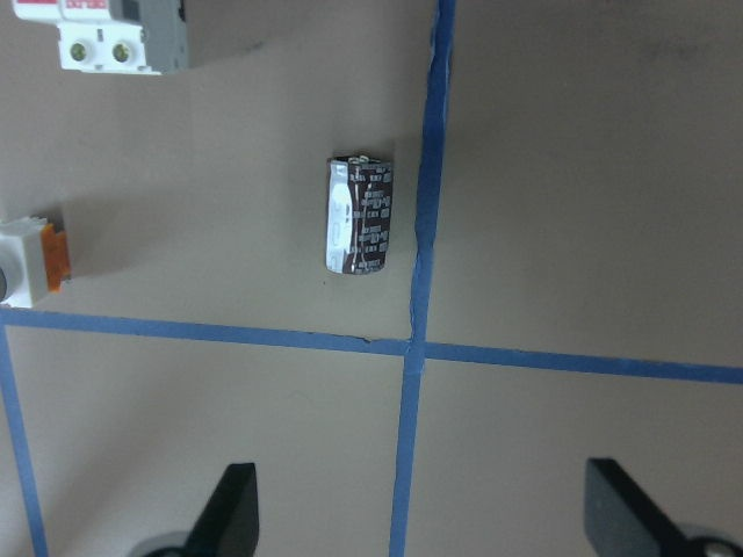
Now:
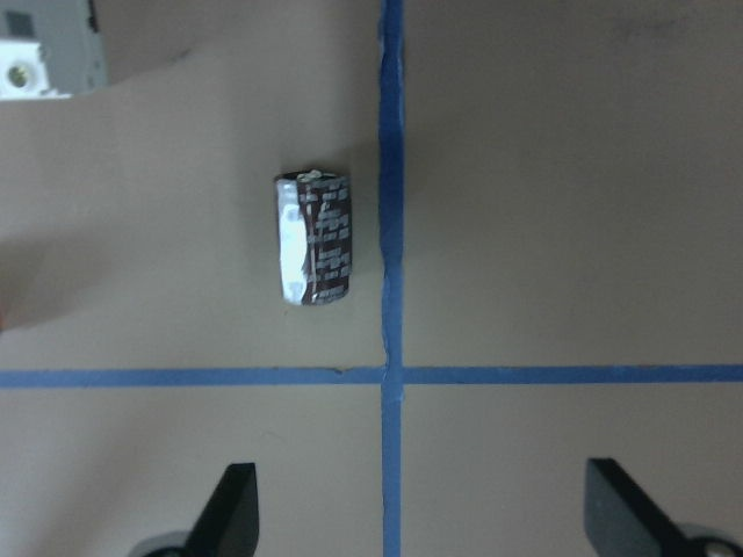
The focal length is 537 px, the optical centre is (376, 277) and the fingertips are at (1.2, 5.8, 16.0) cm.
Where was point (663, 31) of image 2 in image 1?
[686, 56]
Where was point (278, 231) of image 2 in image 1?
[327, 205]
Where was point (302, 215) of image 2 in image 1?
[350, 192]
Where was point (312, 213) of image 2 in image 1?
[359, 192]
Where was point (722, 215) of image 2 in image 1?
[731, 225]
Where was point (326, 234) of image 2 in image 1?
[370, 212]
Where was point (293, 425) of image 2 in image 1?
[319, 388]
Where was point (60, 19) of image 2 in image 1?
[159, 7]
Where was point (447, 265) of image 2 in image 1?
[475, 250]
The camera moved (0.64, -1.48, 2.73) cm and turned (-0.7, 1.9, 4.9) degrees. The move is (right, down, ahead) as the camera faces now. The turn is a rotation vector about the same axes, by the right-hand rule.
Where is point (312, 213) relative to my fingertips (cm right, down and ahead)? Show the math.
In image 1: (359, 192)
Lens distortion: small
Without the rotation = (359, 192) rotated by (0.7, -1.9, -4.9) degrees = (334, 188)
Parallax in y = 188 − 213 = -25 px
Pixels from centre = 188 − 277 = -89 px
Depth = (focal length × move down − pixels from centre × move ahead) / parallax = (537 × (-1.48) − (-89) × 2.73) / (-25) = (-794.76 − (-242.97)) / (-25) = -551.79 / (-25) = 22.1 cm
Right of the camera = (x − centre x) × depth / focal length = (312 − 376) × 22.1 / 537 = -2.6 cm
Down from the camera = (y − centre y) × depth / focal length = (213 − 277) × 22.1 / 537 = -2.6 cm
From the fingertips = (right, down, depth) − fingertips = (-2.6, -2.6, 22.1) − (1.2, 5.8, 16.0) = (-3.8, -8.4, 6.1) cm
Would closing now pinch that exact spot? no
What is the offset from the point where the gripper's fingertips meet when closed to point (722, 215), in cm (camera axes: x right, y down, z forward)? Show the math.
In image 1: (731, 225)
Lens distortion: small
Without the rotation = (731, 225) rotated by (0.7, -1.9, -4.9) degrees = (701, 191)
Parallax in y = 191 − 215 = -24 px
Pixels from centre = 191 − 277 = -86 px
Depth = (focal length × move down − pixels from centre × move ahead) / parallax = (537 × (-1.48) − (-86) × 2.73) / (-24) = (-794.76 − (-234.78)) / (-24) = -559.98 / (-24) = 23.3 cm
Right of the camera = (x − centre x) × depth / focal length = (722 − 376) × 23.3 / 537 = 15.0 cm
Down from the camera = (y − centre y) × depth / focal length = (215 − 277) × 23.3 / 537 = -2.7 cm
From the fingertips = (right, down, depth) − fingertips = (15.0, -2.7, 23.3) − (1.2, 5.8, 16.0) = (13.8, -8.5, 7.3) cm
Would closing now pinch that exact spot? no
